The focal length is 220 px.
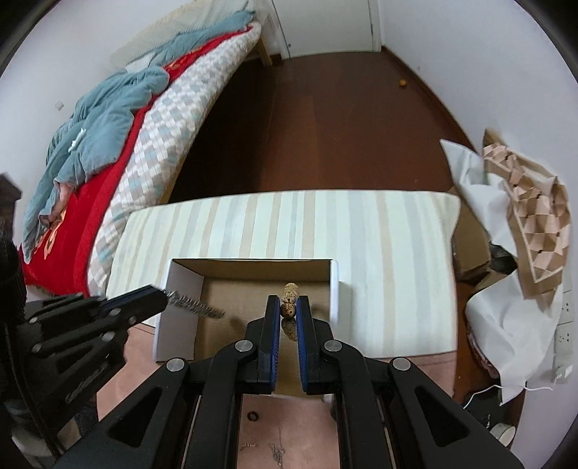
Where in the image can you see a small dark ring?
(252,416)

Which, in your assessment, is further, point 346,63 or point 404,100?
point 346,63

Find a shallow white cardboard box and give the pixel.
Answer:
[181, 289]

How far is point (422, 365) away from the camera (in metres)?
0.186

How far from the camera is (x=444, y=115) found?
2.774 ft

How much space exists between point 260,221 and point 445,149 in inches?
29.06

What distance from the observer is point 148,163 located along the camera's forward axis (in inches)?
17.44

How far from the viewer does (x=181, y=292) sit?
24.1cm

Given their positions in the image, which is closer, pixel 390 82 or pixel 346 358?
pixel 346 358

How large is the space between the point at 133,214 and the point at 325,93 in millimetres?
1290

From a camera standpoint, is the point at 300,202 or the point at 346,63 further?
the point at 346,63

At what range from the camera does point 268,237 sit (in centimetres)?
29.2

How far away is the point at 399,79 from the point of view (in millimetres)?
1093

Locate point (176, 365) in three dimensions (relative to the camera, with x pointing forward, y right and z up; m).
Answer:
(0.057, -0.035, -0.038)

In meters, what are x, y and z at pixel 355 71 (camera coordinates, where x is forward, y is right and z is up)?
(1.217, 0.501, 1.281)

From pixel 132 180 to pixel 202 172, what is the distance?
68.8 centimetres

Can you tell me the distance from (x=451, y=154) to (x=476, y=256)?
371 mm

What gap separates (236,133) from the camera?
1.142 meters

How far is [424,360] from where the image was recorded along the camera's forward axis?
0.187 meters
